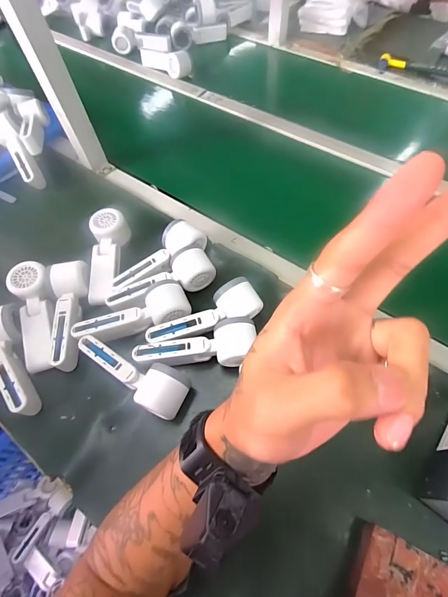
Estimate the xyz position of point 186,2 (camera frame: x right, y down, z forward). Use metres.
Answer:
(-0.114, -0.914, 0.988)

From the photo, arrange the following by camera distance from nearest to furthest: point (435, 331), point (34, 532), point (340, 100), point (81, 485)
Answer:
point (81, 485)
point (435, 331)
point (34, 532)
point (340, 100)

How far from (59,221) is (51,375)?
382 mm

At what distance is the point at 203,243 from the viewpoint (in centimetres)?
55.7

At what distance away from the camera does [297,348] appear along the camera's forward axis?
168 mm

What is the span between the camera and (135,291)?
515mm

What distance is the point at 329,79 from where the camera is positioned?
92.1 centimetres

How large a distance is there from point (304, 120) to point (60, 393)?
1.042 meters

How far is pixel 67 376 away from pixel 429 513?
0.494m

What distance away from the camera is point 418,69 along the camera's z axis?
82.8 cm

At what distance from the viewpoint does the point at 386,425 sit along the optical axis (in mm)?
144

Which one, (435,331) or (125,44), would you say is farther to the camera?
(125,44)

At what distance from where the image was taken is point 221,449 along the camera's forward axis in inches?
8.90

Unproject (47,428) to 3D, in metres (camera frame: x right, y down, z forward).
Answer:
(-0.232, 0.170, 0.459)

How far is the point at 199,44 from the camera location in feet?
3.152

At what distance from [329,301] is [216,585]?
37.4 centimetres

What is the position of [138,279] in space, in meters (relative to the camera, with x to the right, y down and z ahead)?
(-0.132, -0.032, 0.525)

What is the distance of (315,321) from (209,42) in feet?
3.717

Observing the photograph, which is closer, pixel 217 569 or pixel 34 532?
pixel 217 569

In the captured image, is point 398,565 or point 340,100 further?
point 340,100

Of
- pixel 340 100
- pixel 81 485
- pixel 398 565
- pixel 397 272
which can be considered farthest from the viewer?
pixel 340 100

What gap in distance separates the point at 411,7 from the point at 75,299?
57.37 inches

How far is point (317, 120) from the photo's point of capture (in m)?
1.026
